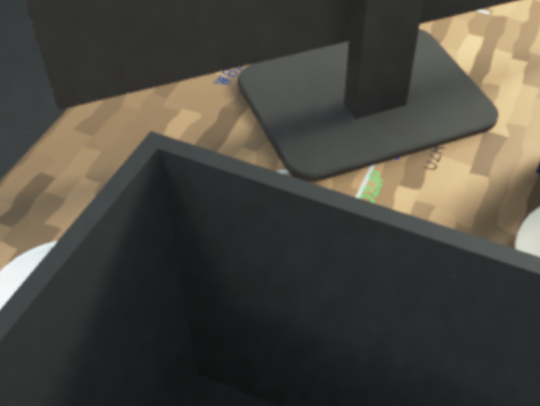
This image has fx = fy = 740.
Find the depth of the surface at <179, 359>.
476 mm
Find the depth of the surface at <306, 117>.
695 mm
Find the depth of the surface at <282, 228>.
362 mm
